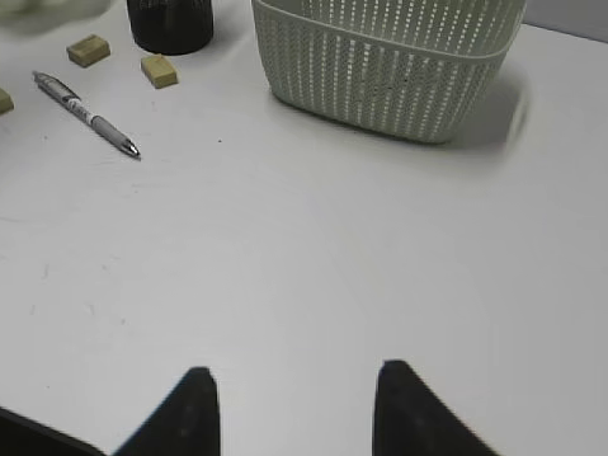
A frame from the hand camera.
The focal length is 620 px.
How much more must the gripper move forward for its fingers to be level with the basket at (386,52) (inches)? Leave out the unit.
15

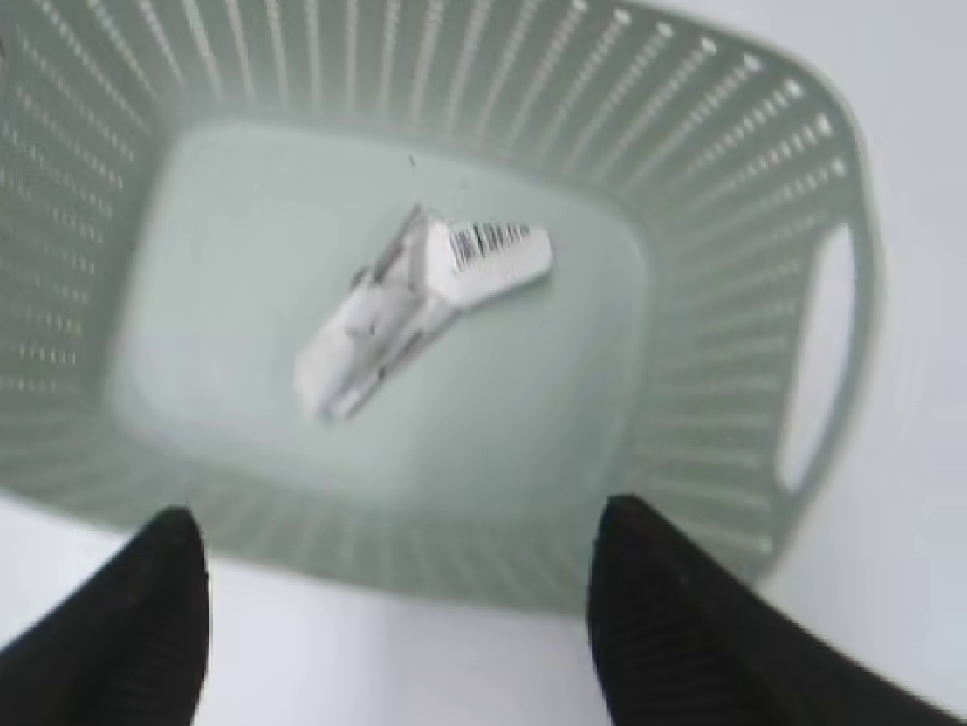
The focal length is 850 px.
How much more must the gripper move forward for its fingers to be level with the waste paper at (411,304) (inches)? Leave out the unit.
6

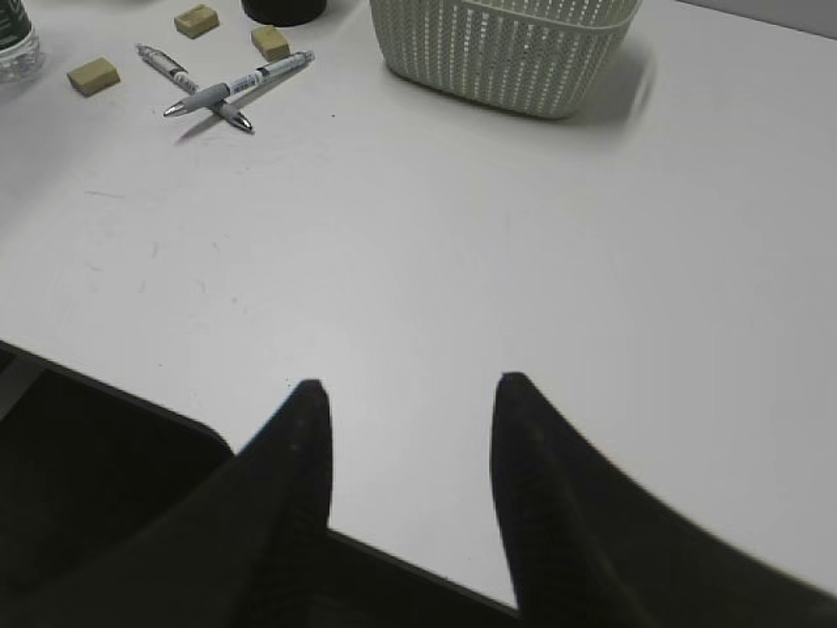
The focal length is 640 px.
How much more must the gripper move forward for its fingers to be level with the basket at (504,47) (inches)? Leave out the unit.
16

